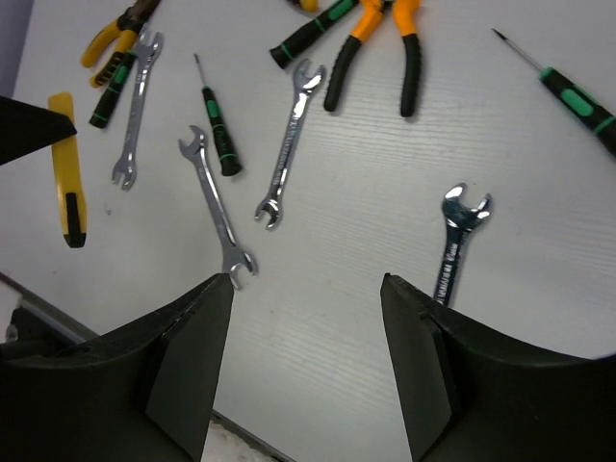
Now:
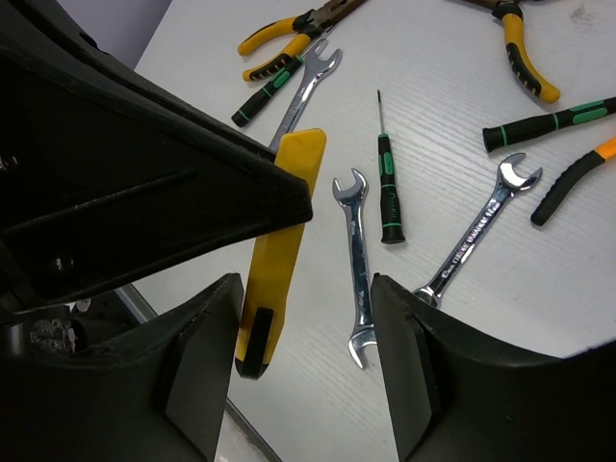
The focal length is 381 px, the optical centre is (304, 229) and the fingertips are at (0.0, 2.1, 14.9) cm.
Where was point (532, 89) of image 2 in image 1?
[296, 4]
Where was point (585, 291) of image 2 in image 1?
[379, 150]
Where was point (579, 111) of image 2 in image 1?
[331, 7]
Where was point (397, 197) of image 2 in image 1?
[226, 134]
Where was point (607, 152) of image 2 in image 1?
[358, 31]
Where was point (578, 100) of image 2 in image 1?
[330, 1]
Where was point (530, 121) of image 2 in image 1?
[301, 31]
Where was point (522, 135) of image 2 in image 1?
[299, 45]
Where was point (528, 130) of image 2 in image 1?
[302, 39]
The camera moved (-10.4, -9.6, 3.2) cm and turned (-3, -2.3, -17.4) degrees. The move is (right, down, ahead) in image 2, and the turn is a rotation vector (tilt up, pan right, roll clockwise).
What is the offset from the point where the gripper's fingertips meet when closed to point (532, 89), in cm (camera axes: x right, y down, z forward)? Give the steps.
Match in image 1: (296, 4)
Lens distortion: small
With the camera's turn undone = (296, 4) rotated by (3, 2.3, 17.4) degrees = (384, -14)
Shift in x = 384 − 532 = -148 px
Pixels from centre = 384 − 304 = 80 px
Depth = (focal length × move right − pixels from centre × move ahead) ÷ shift = (381 × (-10.4) − 80 × 3.2) ÷ (-148) = (-3962.4 − 256) ÷ (-148) = -4218.4 ÷ (-148) = 28.5 cm
Right of the camera ≈ 17.3 cm
Down from the camera ≈ -10.7 cm
Offset = (right, down, depth) − fingertips = (17.3, -10.7, 28.5) − (0.0, 2.1, 14.9) = (17.3, -12.8, 13.6) cm
Between the fingers? no
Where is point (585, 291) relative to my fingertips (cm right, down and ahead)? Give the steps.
Match in image 1: (379, 150)
Lens distortion: small
With the camera's turn undone = (379, 150) rotated by (3, 2.3, 17.4) degrees = (419, 157)
Shift in x = 419 − 585 = -166 px
Pixels from centre = 419 − 304 = 115 px
Depth = (focal length × move right − pixels from centre × move ahead) ÷ shift = (381 × (-10.4) − 115 × 3.2) ÷ (-166) = (-3962.4 − 368) ÷ (-166) = -4330.4 ÷ (-166) = 26.1 cm
Right of the camera ≈ 19.6 cm
Down from the camera ≈ 4.3 cm
Offset = (right, down, depth) − fingertips = (19.6, 4.3, 26.1) − (0.0, 2.1, 14.9) = (19.6, 2.2, 11.2) cm
Between the fingers? no
